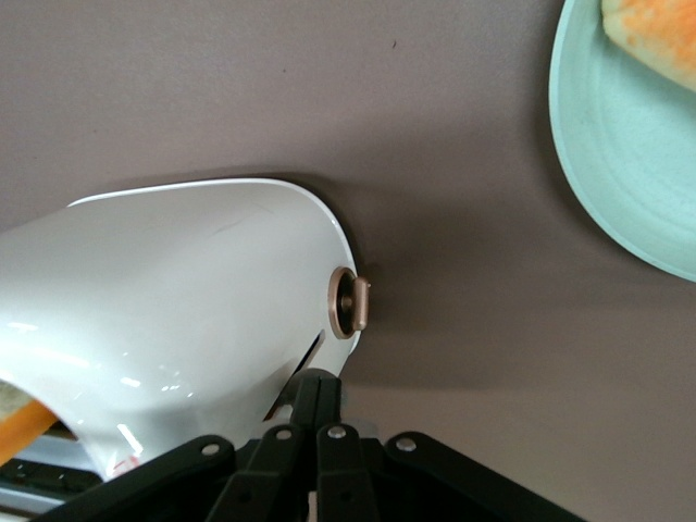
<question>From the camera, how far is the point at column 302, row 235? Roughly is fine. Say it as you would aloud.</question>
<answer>twenty-one centimetres</answer>
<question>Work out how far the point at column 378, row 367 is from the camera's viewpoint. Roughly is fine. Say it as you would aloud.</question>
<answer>thirty centimetres</answer>
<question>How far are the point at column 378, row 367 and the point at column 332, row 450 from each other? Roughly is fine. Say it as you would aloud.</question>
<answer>twenty centimetres</answer>
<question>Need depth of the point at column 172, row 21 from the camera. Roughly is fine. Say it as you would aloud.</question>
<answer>twenty-three centimetres</answer>
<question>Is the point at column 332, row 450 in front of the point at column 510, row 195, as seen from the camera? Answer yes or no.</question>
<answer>yes</answer>
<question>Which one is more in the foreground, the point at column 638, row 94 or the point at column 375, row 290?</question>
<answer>the point at column 638, row 94</answer>
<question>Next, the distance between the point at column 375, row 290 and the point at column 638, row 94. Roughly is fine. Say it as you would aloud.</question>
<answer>seventeen centimetres</answer>
